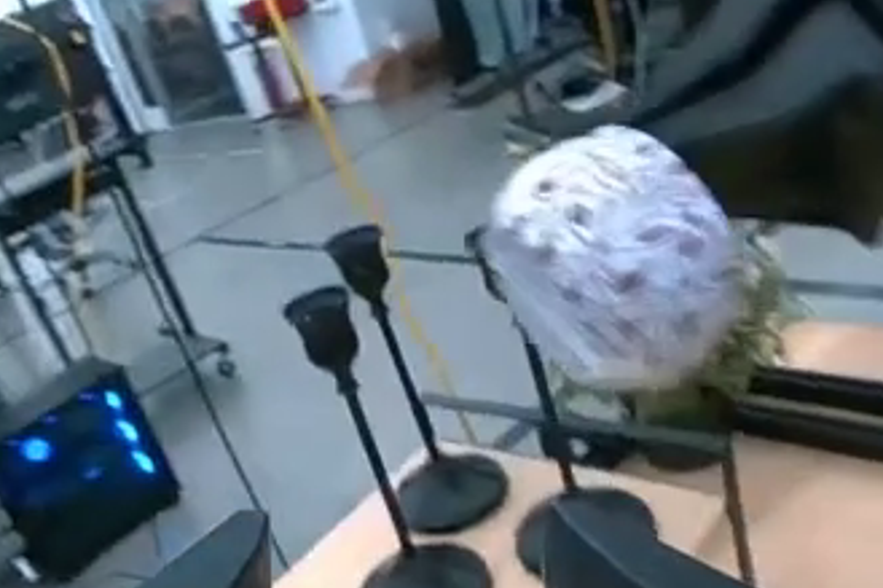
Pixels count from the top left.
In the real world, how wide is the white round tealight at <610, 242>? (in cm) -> That'd be about 5.2 cm.
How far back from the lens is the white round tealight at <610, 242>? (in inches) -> Roughly 7.5 in from the viewpoint.
